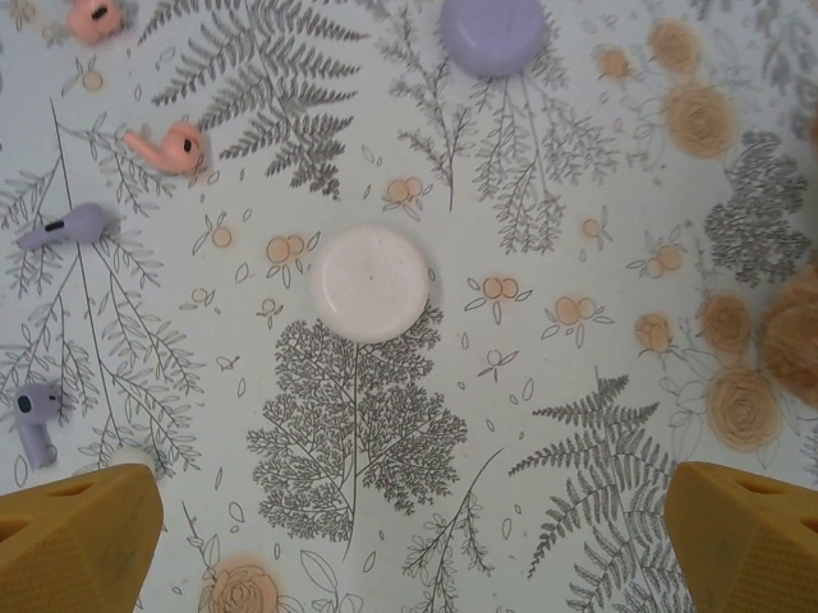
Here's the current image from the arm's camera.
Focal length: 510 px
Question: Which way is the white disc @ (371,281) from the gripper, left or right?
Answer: left

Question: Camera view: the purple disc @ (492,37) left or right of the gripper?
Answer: right

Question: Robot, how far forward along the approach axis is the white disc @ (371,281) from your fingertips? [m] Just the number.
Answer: 0.117

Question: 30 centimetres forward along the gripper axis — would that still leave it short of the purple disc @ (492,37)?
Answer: No.

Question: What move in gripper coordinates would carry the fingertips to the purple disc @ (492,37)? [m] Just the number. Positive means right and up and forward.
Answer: (0.037, 0.081, 0.189)

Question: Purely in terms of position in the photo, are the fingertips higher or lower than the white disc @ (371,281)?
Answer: Lower.

